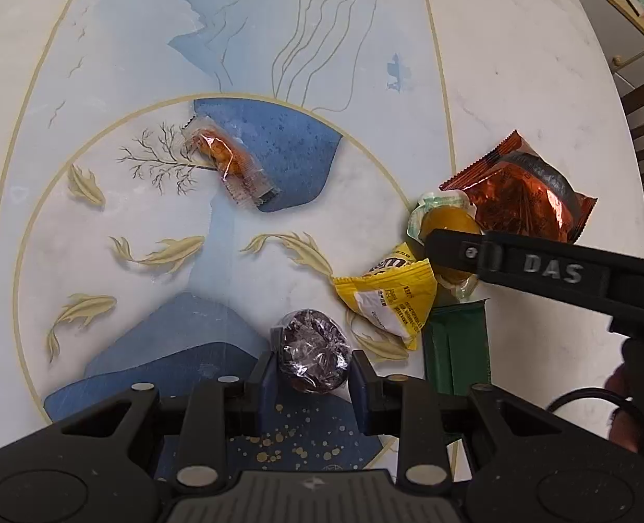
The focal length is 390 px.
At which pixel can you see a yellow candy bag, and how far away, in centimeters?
[390,296], 19.0 centimeters

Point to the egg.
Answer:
(447, 226)

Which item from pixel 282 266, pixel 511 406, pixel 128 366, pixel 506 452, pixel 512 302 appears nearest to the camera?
pixel 506 452

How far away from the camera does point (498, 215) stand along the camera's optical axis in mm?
239

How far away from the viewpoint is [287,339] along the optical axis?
14.3 centimetres

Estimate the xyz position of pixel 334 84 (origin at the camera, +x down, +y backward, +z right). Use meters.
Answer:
(-0.118, -0.243, 0.009)

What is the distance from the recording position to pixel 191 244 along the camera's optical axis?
20.0cm

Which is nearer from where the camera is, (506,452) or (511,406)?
(506,452)

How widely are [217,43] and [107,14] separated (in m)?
0.088

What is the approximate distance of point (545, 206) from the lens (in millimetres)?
217

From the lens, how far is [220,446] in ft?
0.229

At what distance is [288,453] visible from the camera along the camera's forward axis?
0.645ft

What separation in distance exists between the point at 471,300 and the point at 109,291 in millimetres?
220

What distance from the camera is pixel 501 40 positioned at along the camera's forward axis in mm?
310

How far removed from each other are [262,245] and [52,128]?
0.150 metres

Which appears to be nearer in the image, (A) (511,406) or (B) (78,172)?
(A) (511,406)

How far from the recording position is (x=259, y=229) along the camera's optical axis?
213 mm

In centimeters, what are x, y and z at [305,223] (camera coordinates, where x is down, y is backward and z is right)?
(-2.1, -22.1, -0.9)

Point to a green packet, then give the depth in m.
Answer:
[460,343], 0.229 m

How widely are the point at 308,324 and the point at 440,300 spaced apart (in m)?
0.112
